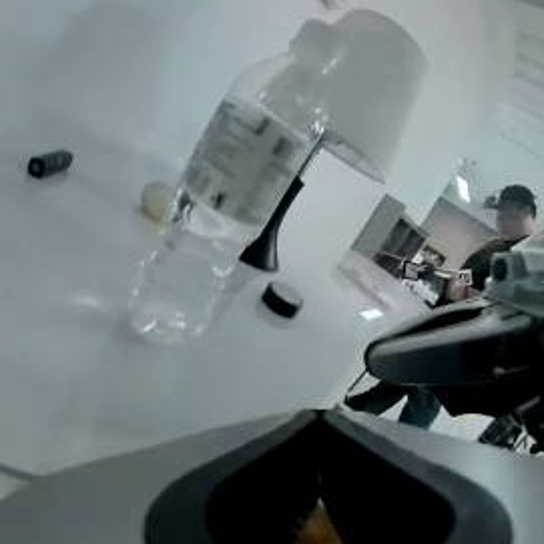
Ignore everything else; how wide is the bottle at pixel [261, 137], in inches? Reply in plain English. The true width of the bottle at pixel [261, 137] is 2.2 in.
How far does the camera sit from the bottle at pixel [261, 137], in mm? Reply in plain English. From where the picture was taken, the bottle at pixel [261, 137] is about 154 mm away.
